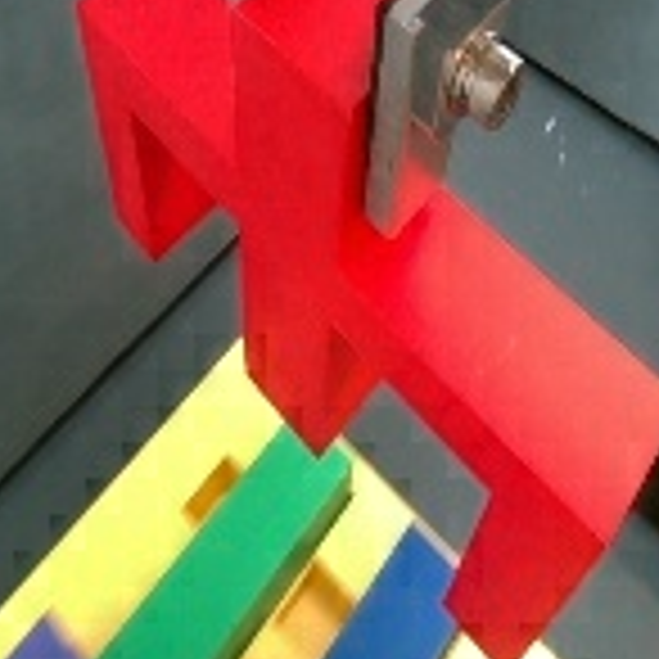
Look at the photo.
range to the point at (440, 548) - 35.7 cm.
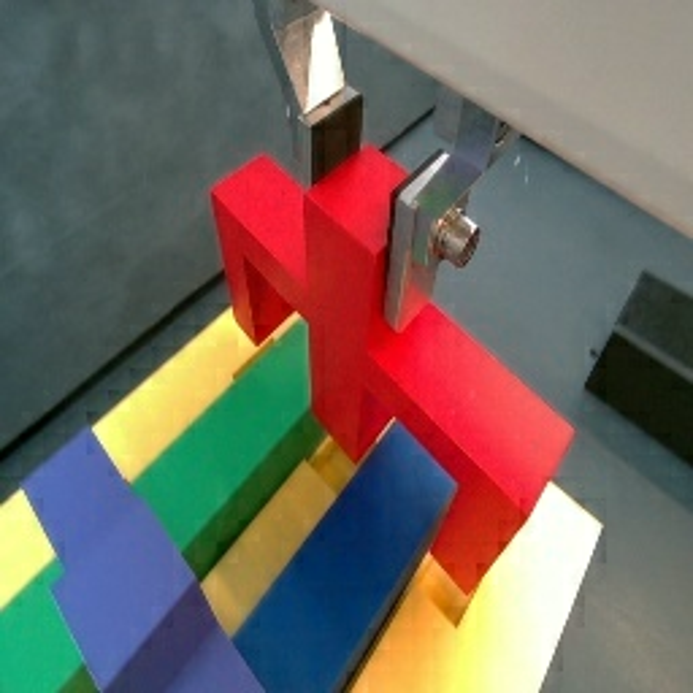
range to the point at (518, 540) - 20.7 cm.
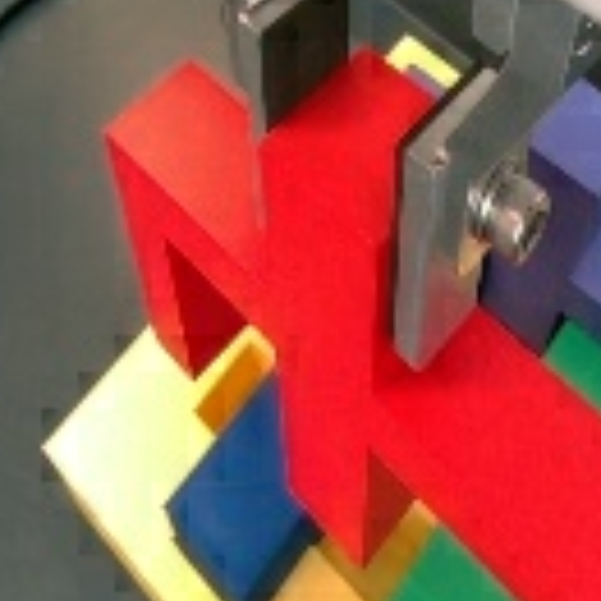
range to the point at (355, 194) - 13.3 cm.
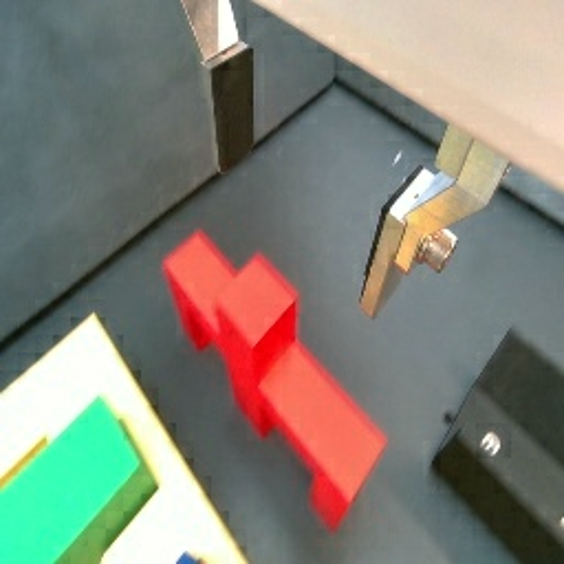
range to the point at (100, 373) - 20.5 cm.
